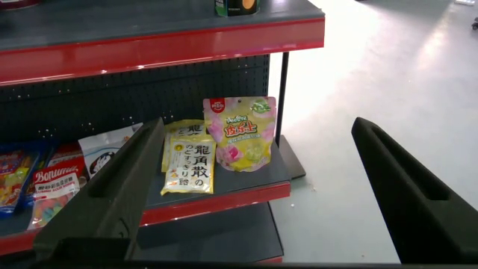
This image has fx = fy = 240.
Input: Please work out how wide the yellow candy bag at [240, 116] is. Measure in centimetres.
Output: I'd estimate 15.4 centimetres.
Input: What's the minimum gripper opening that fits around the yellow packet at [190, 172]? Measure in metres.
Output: Roughly 0.118 metres.
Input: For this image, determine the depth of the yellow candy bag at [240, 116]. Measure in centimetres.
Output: Approximately 58.3 centimetres.
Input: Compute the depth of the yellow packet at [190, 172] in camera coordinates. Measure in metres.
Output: I'd say 0.640 metres.
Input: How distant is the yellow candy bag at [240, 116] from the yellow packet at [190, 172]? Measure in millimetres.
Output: Somewhere around 202 millimetres.
